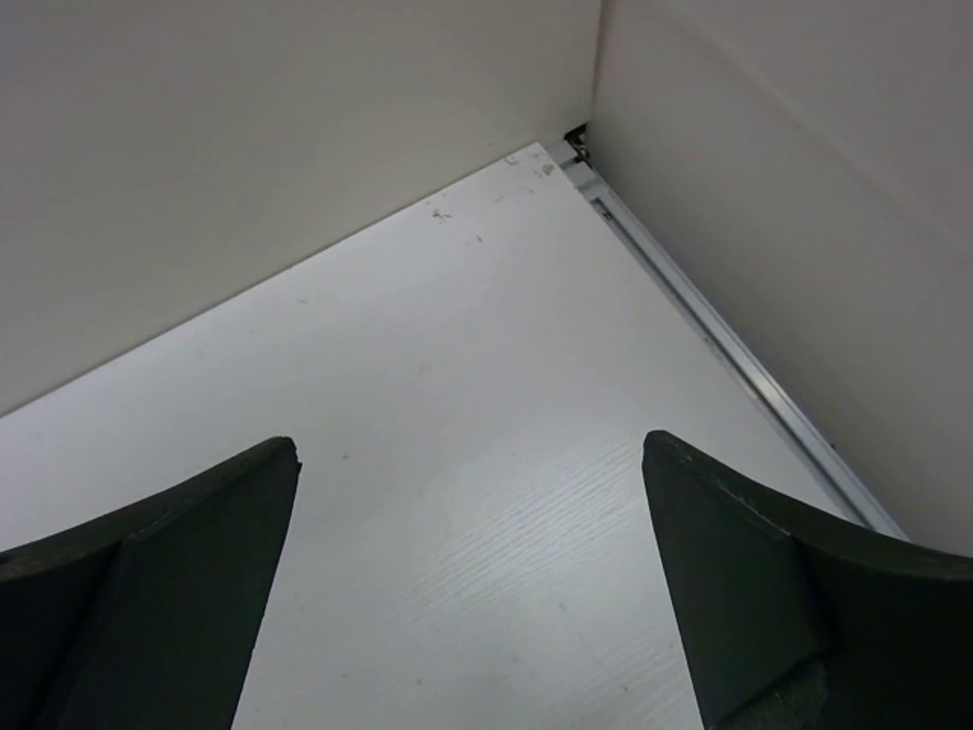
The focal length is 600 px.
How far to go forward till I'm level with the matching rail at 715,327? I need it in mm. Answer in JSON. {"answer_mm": 236}
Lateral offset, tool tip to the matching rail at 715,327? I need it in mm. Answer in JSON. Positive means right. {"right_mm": 178}
